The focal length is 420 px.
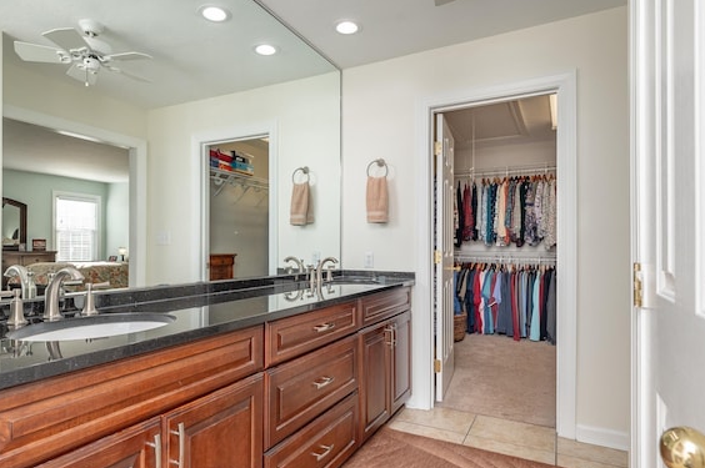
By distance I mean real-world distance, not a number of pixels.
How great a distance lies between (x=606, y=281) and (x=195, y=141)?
242 cm

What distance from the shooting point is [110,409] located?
3.19 ft

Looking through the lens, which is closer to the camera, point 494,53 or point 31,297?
point 31,297

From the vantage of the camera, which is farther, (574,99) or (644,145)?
(574,99)

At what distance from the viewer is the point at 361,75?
319cm

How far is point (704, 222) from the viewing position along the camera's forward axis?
0.54 m

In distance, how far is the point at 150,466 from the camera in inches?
41.5

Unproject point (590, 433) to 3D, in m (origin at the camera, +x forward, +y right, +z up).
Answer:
(2.48, 1.38, -1.16)

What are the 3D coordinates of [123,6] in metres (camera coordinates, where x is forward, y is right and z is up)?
(1.75, -0.97, 0.96)

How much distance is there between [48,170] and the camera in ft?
4.81

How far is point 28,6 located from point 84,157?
20.9 inches

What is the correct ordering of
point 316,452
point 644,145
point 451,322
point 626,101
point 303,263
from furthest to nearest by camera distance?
point 451,322
point 303,263
point 626,101
point 316,452
point 644,145

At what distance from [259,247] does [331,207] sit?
74cm

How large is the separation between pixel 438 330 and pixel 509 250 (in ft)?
9.17

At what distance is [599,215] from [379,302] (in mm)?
1370

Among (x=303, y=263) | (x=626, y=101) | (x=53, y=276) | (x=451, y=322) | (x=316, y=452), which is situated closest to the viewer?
(x=53, y=276)

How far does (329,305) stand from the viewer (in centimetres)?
189

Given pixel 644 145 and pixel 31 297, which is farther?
pixel 31 297

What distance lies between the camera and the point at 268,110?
271 cm

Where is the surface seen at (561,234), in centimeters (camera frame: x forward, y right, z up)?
(259, 126, 0)

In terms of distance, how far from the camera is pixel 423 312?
2.92m

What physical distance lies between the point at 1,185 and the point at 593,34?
2.99 meters

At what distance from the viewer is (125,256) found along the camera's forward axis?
174 centimetres
